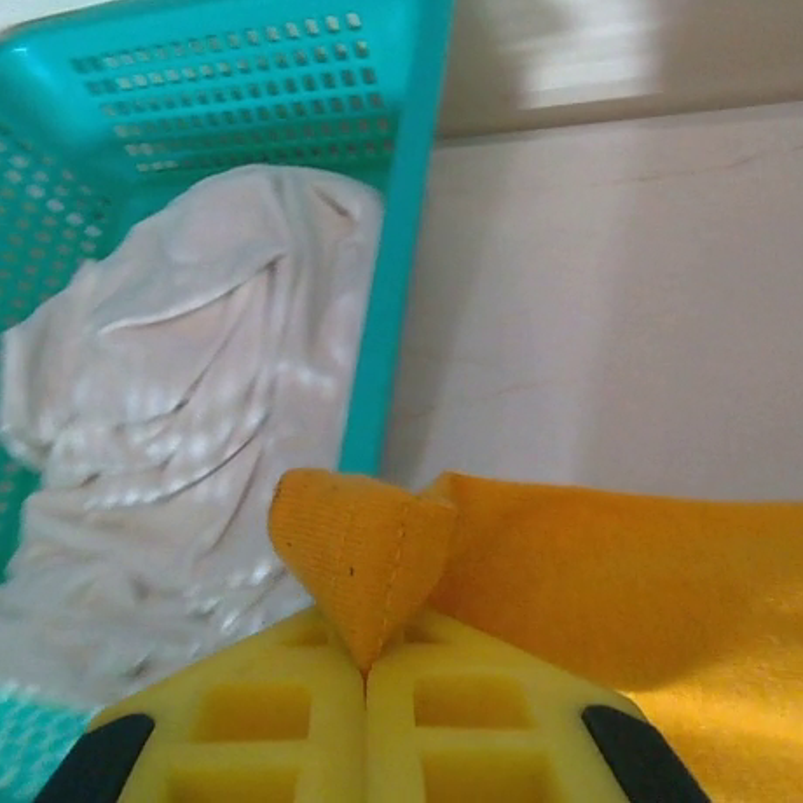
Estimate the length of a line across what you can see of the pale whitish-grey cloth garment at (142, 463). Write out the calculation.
Real size ≈ 24.9 cm
Edge pixels: (91, 705), (203, 183)
Size in the image = √((203 - 91)² + (705 - 183)²) = 534 px
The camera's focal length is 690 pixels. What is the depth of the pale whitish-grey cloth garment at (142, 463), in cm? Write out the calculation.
Depth = focal length · real size / size in the image = 690 · 24.9 / 534 = 32.2 cm
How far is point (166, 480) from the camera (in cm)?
31.6
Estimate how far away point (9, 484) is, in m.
0.355
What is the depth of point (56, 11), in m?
0.358
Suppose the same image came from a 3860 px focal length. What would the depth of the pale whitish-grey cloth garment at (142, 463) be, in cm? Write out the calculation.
Depth = focal length · real size / size in the image = 3860 · 24.9 / 534 = 180.0 cm
